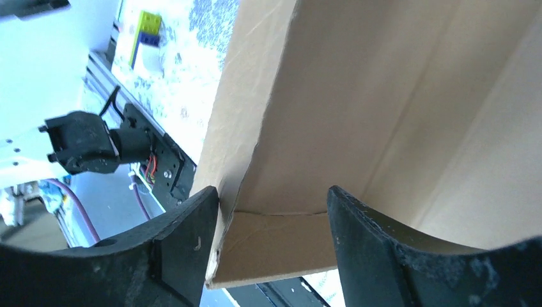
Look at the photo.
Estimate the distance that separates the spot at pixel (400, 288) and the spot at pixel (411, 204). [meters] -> 0.222m.
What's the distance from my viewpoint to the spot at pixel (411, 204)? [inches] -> 10.2in.
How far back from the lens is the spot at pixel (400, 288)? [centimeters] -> 6.3cm.
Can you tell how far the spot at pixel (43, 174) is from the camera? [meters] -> 0.376m.
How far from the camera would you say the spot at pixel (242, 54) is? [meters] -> 0.152m.
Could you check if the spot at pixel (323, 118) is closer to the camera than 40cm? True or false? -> True.
